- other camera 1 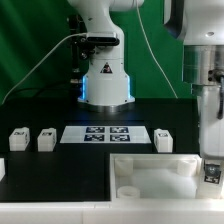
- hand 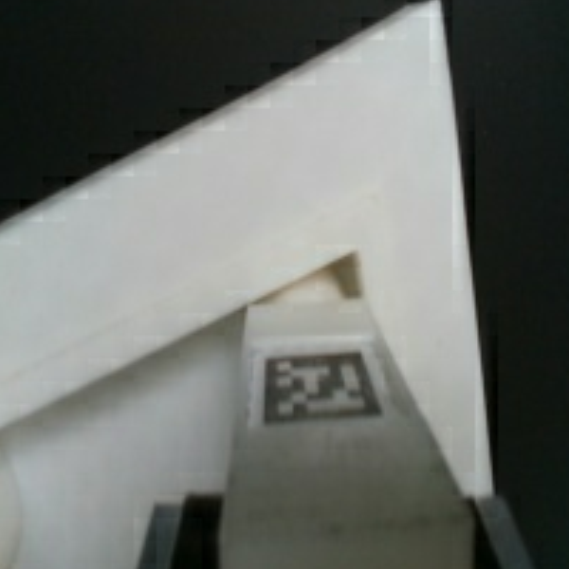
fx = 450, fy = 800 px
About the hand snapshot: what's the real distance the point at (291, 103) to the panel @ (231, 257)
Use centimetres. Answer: About 2.5 centimeters
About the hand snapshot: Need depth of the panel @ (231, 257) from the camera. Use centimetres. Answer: About 11.0 centimeters
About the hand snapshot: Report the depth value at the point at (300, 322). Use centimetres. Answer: About 10.7 centimeters
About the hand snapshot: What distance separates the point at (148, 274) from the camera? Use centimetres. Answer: About 11.1 centimeters
